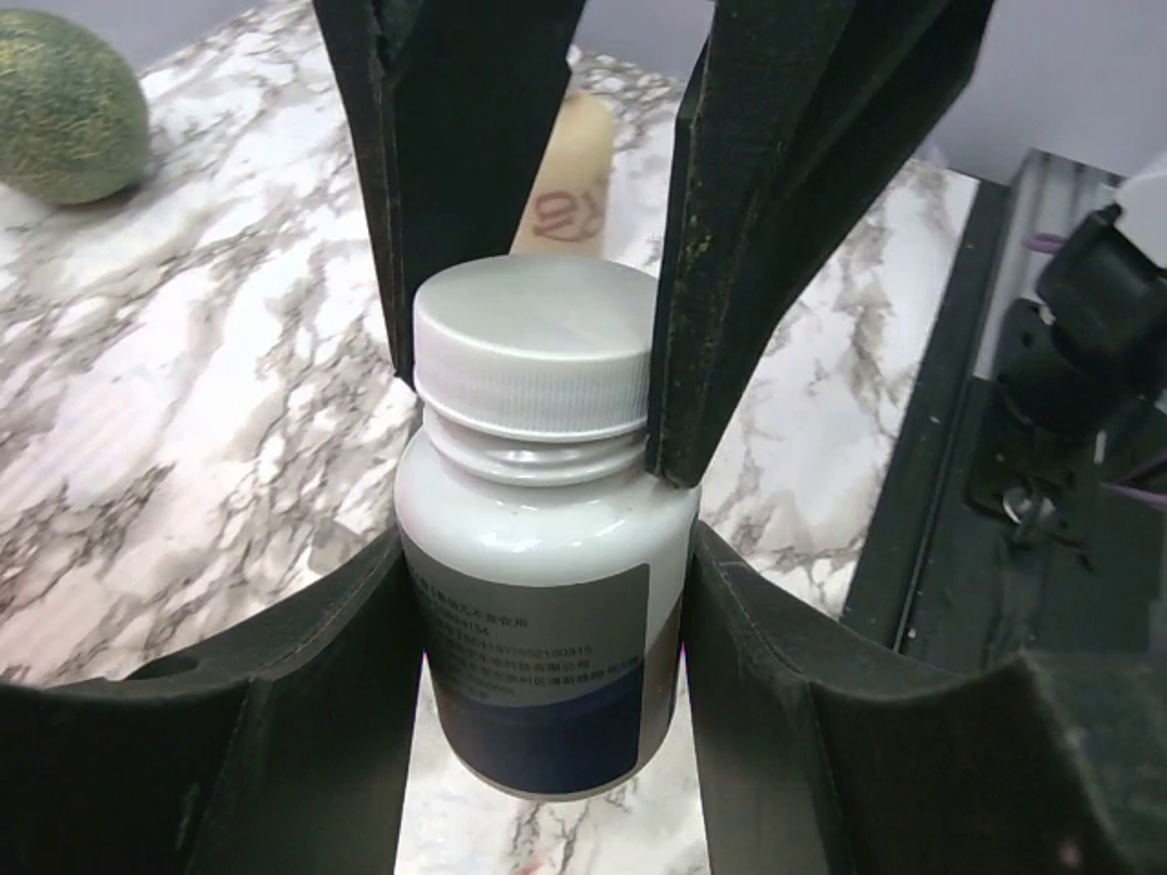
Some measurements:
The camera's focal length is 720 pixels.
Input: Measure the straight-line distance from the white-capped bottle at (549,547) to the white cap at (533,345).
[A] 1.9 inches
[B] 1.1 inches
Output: B
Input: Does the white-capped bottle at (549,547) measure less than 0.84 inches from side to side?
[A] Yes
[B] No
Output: B
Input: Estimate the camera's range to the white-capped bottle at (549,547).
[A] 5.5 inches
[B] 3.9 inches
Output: B
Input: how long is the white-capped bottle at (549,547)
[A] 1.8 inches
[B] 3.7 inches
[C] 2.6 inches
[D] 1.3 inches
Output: B
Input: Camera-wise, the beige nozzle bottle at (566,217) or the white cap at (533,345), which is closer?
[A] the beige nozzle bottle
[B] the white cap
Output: B
